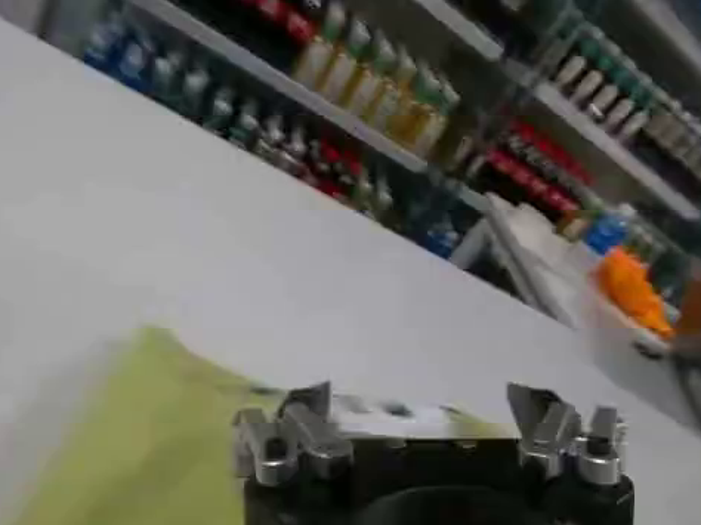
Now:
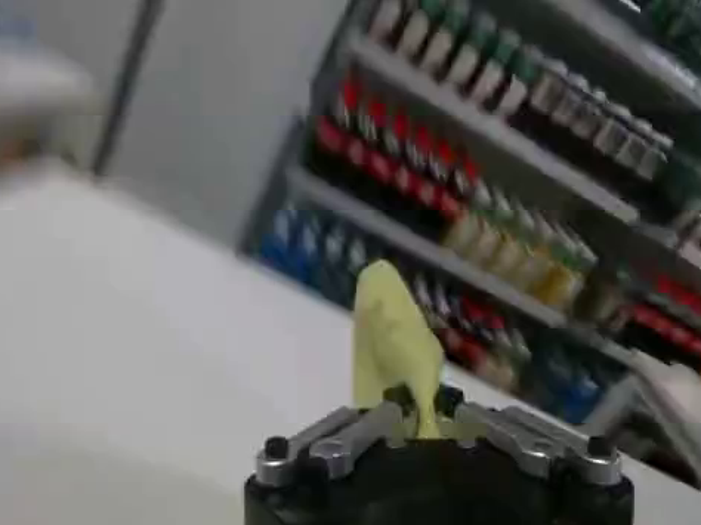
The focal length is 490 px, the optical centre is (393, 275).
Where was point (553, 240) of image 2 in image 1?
[414, 75]
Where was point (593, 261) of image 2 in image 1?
[455, 100]
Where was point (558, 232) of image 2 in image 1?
[419, 67]
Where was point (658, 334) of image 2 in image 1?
[516, 183]
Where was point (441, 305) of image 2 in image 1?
[296, 145]
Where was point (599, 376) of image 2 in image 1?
[460, 226]
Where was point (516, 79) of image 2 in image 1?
out of view
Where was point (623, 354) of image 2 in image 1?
[477, 199]
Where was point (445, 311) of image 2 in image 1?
[299, 150]
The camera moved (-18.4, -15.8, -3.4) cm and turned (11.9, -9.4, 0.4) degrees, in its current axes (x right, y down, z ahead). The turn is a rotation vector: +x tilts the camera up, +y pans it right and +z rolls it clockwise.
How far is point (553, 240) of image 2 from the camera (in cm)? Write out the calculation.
Match in image 1: (414, 75)
Lens distortion: small
Without the rotation = (414, 75) rotated by (-11.9, 9.4, -0.4) degrees = (491, 183)
Parallax in x = 491 - 553 = -62 px
Pixels from centre = 491 - 393 = 98 px
Depth = (focal length * move right - pixels from centre * move ahead) / parallax = (490 * (-18.4) - 98 * (-3.4)) / (-62) = (-9016 - (-333.2)) / (-62) = -8682.8 / (-62) = 140.0 cm
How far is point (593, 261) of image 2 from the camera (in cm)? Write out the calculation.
Match in image 1: (455, 100)
Lens distortion: small
Without the rotation = (455, 100) rotated by (-11.9, 9.4, -0.4) degrees = (533, 204)
Parallax in x = 533 - 593 = -60 px
Pixels from centre = 533 - 393 = 140 px
Depth = (focal length * move right - pixels from centre * move ahead) / parallax = (490 * (-18.4) - 140 * (-3.4)) / (-60) = (-9016 - (-476)) / (-60) = -8540 / (-60) = 142.3 cm
